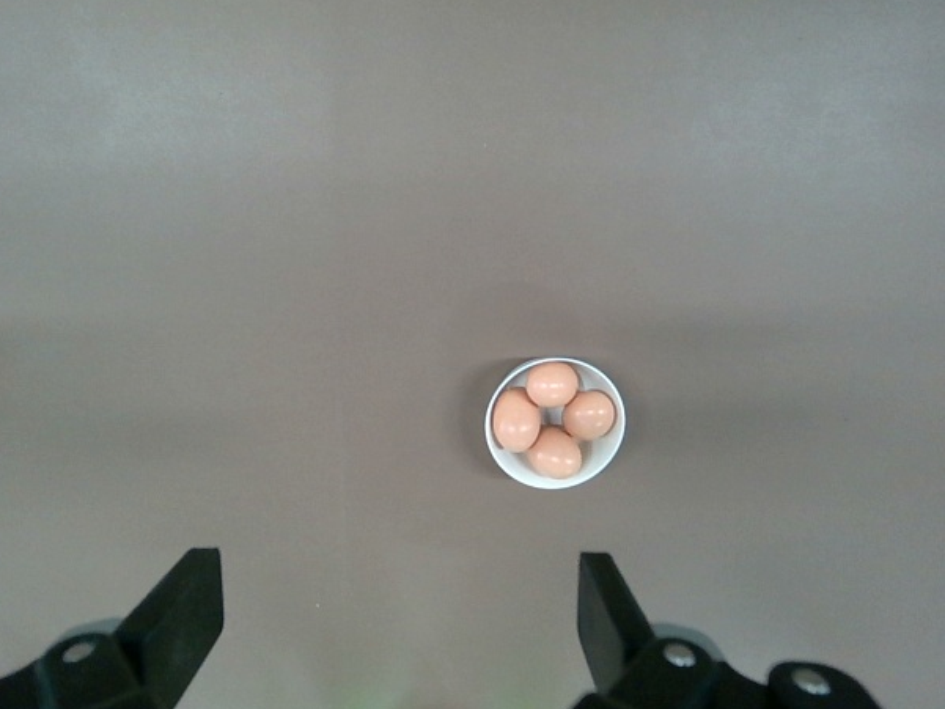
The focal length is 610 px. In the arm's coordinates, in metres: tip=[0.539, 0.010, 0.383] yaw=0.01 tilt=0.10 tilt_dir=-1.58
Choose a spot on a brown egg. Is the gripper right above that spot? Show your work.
Brown egg: pixel (555, 455)
Where the gripper would land: (429, 316)
Gap right in the image ≈ 0.104 m
Gap up in the image ≈ -0.108 m
Image right, in the arm's axes = (cos(yaw), sin(yaw)) = (cos(0.01), sin(0.01)) = (1.000, 0.010)
Image up, in the arm's axes = (-sin(yaw), cos(yaw)) = (-0.010, 1.000)
Move = gap right · image right + gap up · image up = 0.104 · (1.000, 0.010) + (-0.108) · (-0.010, 1.000) = (0.105, -0.107) m
Target = tip + move = (0.539, 0.010) + (0.105, -0.107) = (0.644, -0.097) m
Distance to move = √(0.105² + (-0.107)²) = 0.150 m
Lined up (within 0.02 m)? 0.150 ≥ 0.02, so no
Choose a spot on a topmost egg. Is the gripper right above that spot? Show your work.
Topmost egg: pixel (552, 381)
Where the gripper would land: (429, 316)
Gap right in the image ≈ 0.102 m
Gap up in the image ≈ -0.047 m
Image right, in the arm's axes = (cos(yaw), sin(yaw)) = (cos(0.01), sin(0.01)) = (1.000, 0.010)
Image up, in the arm's axes = (-sin(yaw), cos(yaw)) = (-0.010, 1.000)
Move = gap right · image right + gap up · image up = 0.102 · (1.000, 0.010) + (-0.047) · (-0.010, 1.000) = (0.102, -0.046) m
Target = tip + move = (0.539, 0.010) + (0.102, -0.046) = (0.641, -0.036) m
Distance to move = √(0.102² + (-0.046)²) = 0.112 m
Lined up (within 0.02 m)? 0.112 ≥ 0.02, so no
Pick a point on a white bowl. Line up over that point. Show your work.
White bowl: pixel (596, 451)
Where the gripper would land: (429, 316)
Gap right in the image ≈ 0.144 m
Gap up in the image ≈ -0.114 m
Image right, in the arm's axes = (cos(yaw), sin(yaw)) = (cos(0.01), sin(0.01)) = (1.000, 0.010)
Image up, in the arm's axes = (-sin(yaw), cos(yaw)) = (-0.010, 1.000)
Move = gap right · image right + gap up · image up = 0.144 · (1.000, 0.010) + (-0.114) · (-0.010, 1.000) = (0.145, -0.113) m
Target = tip + move = (0.539, 0.010) + (0.145, -0.113) = (0.684, -0.103) m
Distance to move = √(0.145² + (-0.113)²) = 0.184 m
Lined up to begin with (within 0.02 m)? 0.184 ≥ 0.02, so no
